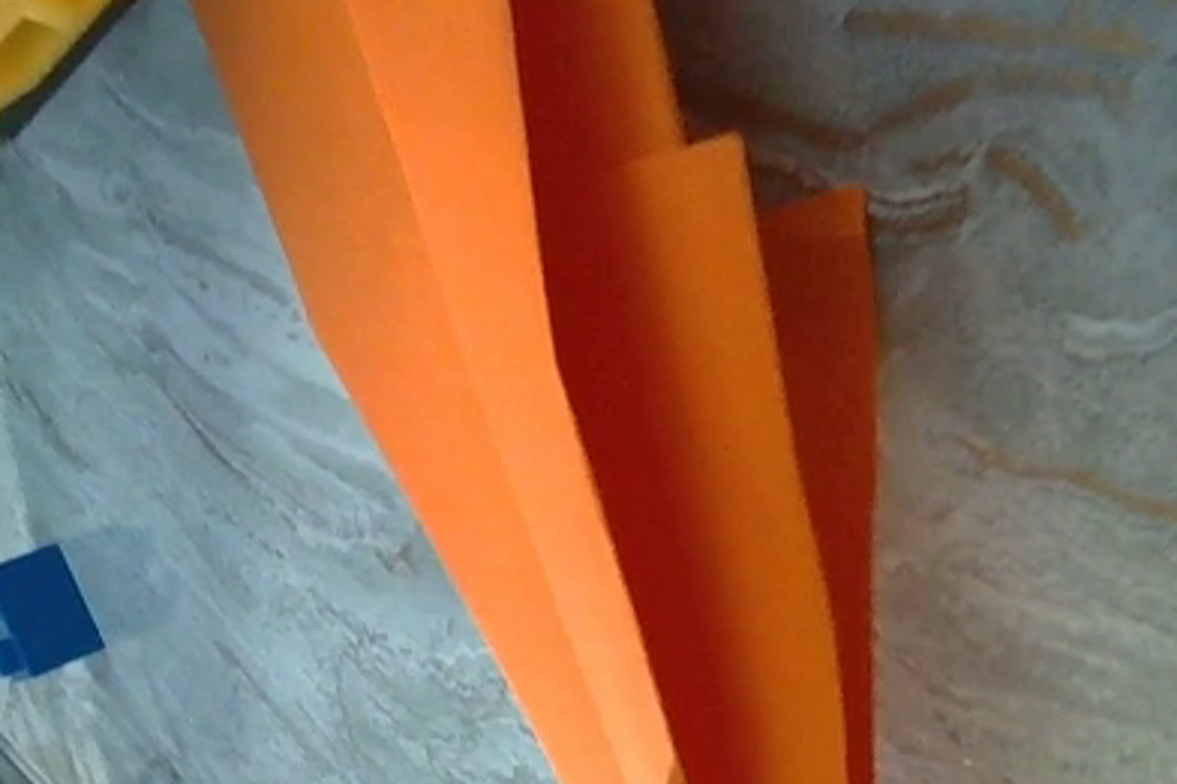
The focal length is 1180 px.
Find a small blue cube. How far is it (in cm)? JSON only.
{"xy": [25, 596], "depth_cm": 30.9}
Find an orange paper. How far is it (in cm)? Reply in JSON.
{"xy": [695, 716], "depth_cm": 8.4}
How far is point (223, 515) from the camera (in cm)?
21.3
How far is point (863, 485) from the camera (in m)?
0.09
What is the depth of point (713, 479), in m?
0.08
